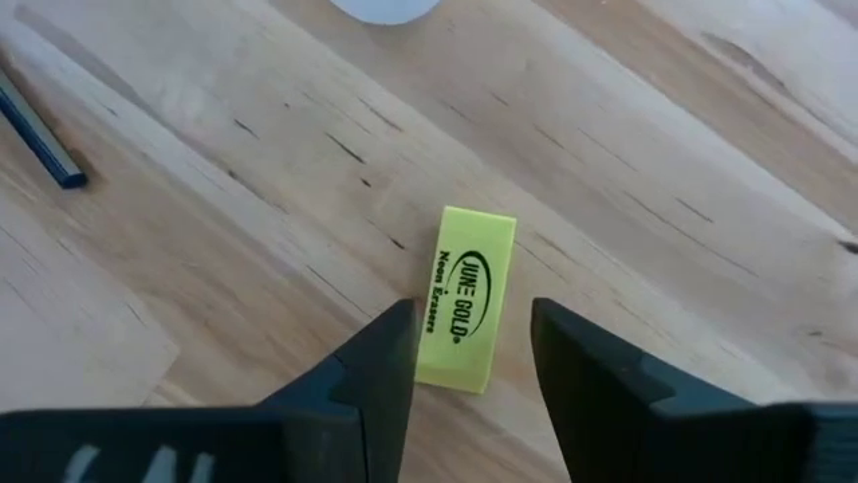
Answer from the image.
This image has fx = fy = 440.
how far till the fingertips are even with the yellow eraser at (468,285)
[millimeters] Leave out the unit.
8

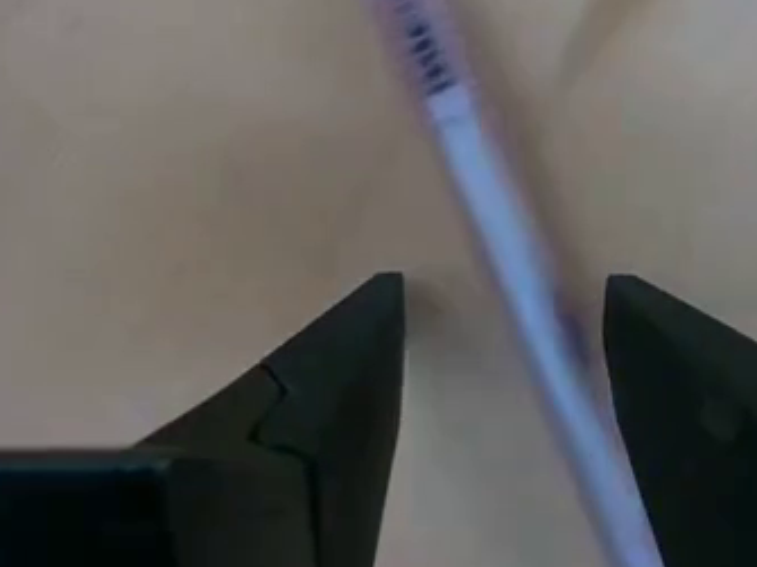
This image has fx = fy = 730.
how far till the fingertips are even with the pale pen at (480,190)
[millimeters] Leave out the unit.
6

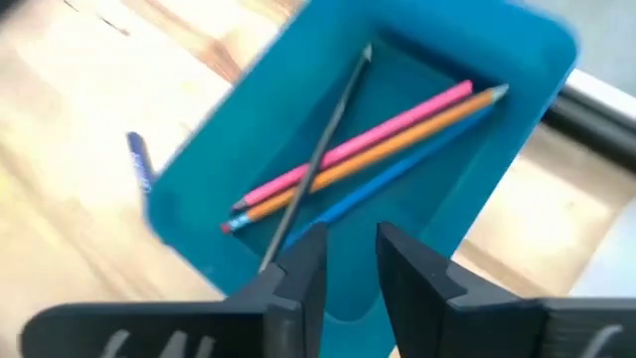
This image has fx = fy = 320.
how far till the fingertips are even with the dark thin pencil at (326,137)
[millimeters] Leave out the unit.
94

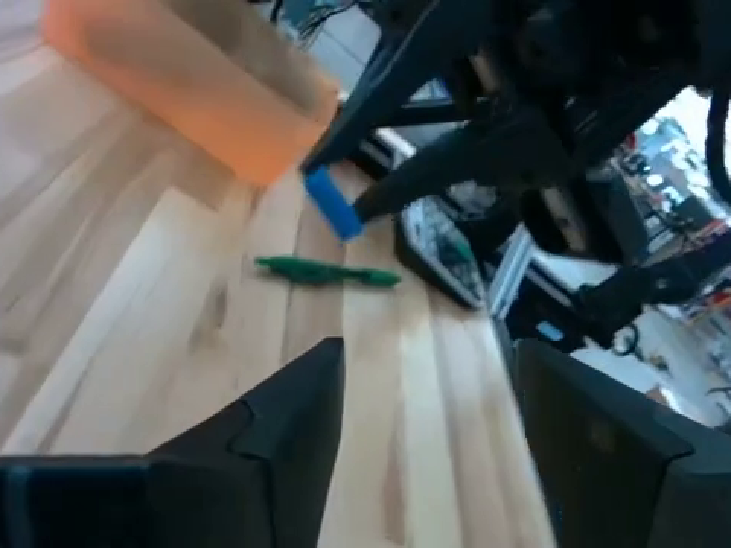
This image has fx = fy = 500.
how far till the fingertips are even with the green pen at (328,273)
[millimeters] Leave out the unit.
232

